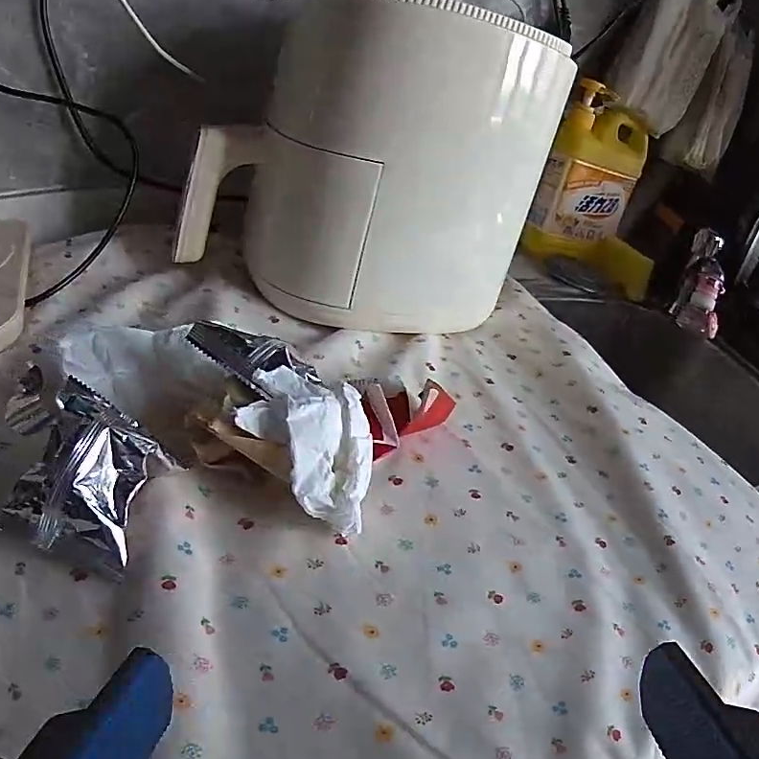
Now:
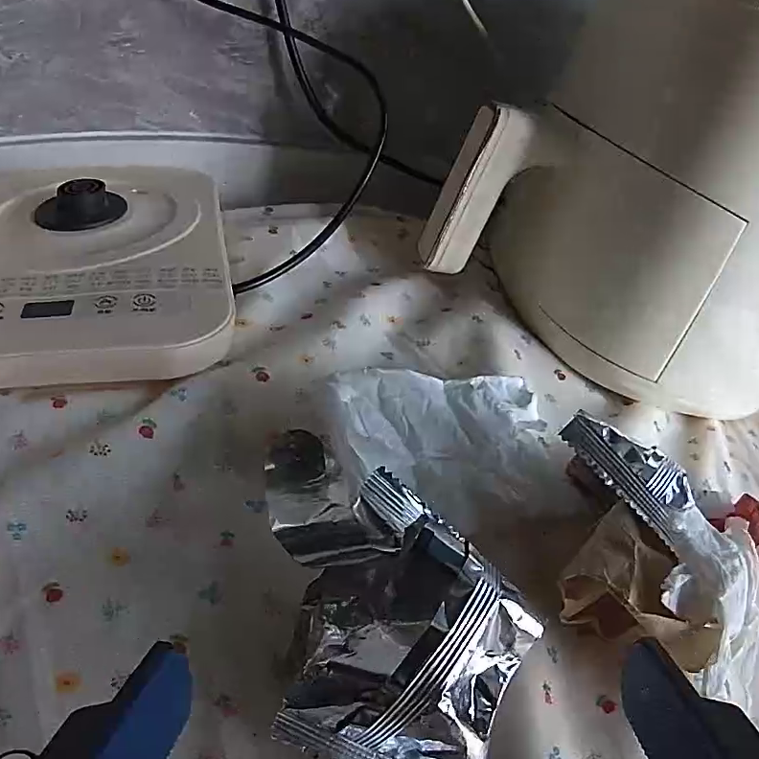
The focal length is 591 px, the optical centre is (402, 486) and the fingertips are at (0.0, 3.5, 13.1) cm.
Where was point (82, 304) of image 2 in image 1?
out of view
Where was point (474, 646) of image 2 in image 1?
[98, 457]
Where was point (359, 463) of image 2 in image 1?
[63, 378]
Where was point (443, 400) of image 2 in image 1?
[148, 342]
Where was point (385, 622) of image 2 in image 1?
[58, 458]
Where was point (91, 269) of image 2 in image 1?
out of view
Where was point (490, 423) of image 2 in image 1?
[178, 352]
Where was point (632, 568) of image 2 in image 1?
[221, 406]
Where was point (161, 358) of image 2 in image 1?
out of view
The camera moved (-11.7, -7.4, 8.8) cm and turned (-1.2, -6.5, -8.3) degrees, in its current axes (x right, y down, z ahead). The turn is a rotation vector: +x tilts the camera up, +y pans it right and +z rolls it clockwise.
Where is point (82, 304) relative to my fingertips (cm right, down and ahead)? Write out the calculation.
Same point in image 1: out of view, so can't triangulate
Estimated depth ≈ 22.1 cm
Right of the camera ≈ -13.9 cm
Down from the camera ≈ -7.9 cm
From the fingertips = (right, down, depth) − fingertips = (-13.9, -7.9, 22.1) − (0.0, 3.5, 13.1) = (-13.9, -11.4, 9.0) cm
Would closing now pinch that exact spot? no
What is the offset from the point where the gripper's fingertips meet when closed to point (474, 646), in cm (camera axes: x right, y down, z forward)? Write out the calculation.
Same point in image 1: (98, 457)
Lens distortion: too large to triangulate
Estimated depth ≈ 14.6 cm
Right of the camera ≈ 1.9 cm
Down from the camera ≈ 4.1 cm
From the fingertips = (right, down, depth) − fingertips = (1.9, 4.1, 14.6) − (0.0, 3.5, 13.1) = (1.9, 0.6, 1.5) cm
Would closing now pinch that exact spot? maybe
